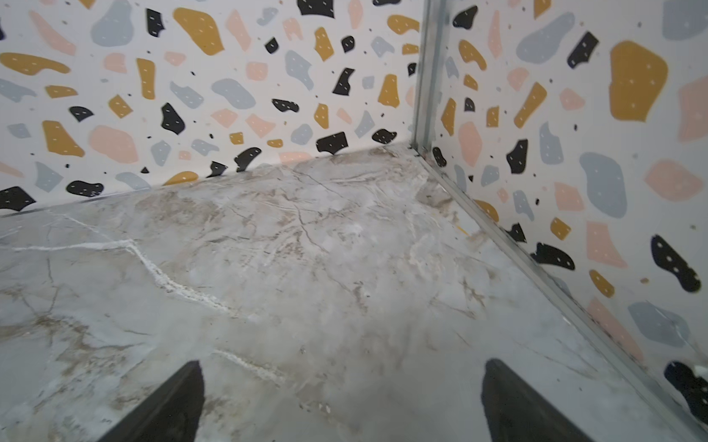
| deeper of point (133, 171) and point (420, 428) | point (133, 171) |
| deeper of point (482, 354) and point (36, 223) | point (36, 223) |
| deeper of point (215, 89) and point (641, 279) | point (215, 89) |
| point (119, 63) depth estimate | 35.8 cm |
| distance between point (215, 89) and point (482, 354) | 44.8 cm |
